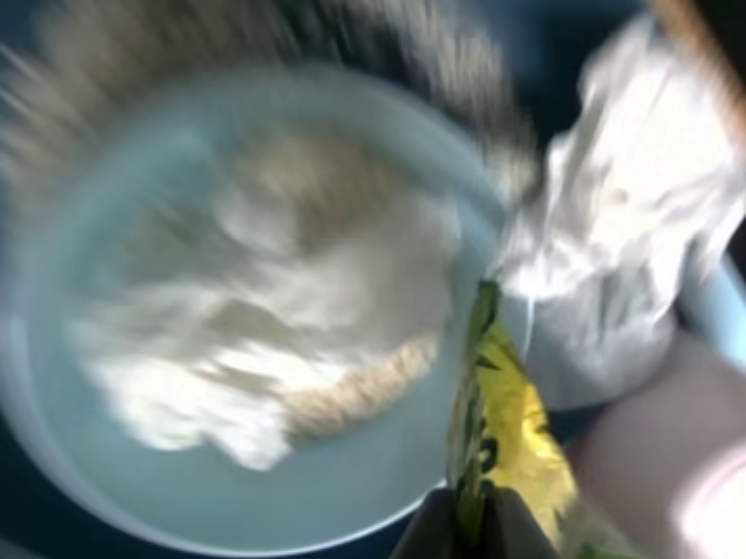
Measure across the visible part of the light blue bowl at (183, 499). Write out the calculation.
Actual size ≈ 12.4 cm
Edge pixels: (179, 546), (290, 69)
Size in the image = √((290 − 179)² + (546 − 69)²) = 490 px
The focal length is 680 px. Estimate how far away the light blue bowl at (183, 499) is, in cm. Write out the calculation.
Depth = focal length × actual size / size in the image = 680 × 12.4 / 490 = 17.2 cm
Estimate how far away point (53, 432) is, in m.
0.161
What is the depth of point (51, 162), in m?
0.166
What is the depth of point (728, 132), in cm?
17.2
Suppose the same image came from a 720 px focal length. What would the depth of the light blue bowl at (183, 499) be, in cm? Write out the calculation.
Depth = focal length × actual size / size in the image = 720 × 12.4 / 490 = 18.2 cm
